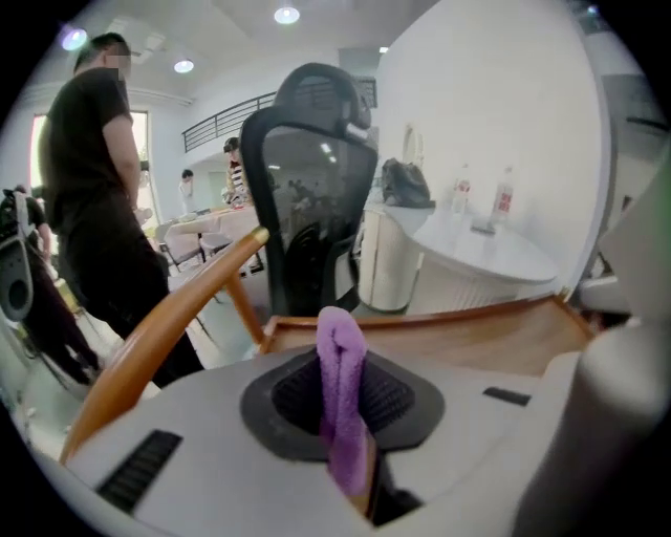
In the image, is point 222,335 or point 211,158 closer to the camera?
point 222,335

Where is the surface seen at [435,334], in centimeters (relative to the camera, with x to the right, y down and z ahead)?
(14.0, 9.4, 19.0)

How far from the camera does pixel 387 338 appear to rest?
194mm

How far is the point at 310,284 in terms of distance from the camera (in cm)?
49.3

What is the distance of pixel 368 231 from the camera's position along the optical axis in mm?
955

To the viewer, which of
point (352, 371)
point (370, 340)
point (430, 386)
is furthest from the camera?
point (370, 340)

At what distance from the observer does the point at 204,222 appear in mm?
938

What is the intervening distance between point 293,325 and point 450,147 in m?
1.355

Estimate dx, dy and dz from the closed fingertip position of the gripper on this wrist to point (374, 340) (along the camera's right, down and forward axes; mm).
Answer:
(43, 43, 83)

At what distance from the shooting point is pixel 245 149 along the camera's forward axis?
0.204m

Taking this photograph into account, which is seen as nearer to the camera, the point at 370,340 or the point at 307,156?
the point at 370,340

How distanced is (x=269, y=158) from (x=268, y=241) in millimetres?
174

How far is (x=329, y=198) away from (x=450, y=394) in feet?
1.492

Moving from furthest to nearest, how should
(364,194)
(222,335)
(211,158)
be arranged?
(211,158) → (222,335) → (364,194)

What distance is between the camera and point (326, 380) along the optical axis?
0.084 meters

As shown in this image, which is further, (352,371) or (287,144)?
(287,144)

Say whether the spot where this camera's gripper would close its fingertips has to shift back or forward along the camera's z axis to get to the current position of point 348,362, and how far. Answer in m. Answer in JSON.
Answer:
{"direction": "back", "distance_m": 0.026}

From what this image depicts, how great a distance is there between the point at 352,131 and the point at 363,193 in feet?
0.777

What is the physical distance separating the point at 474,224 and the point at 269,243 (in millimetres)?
573

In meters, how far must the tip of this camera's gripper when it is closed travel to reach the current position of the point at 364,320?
0.107

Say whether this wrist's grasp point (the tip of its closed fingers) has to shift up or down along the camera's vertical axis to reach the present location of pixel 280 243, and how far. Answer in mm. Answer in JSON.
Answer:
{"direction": "up", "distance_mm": 108}

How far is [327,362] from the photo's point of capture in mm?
85

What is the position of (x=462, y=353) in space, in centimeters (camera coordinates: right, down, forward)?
(16.6, 11.4, 15.8)

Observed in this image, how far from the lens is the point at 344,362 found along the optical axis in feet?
0.275

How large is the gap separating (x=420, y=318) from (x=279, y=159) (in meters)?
0.357

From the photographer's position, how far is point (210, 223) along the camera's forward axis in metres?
0.938

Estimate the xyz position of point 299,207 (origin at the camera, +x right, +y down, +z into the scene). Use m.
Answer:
(-0.087, -0.142, 0.357)
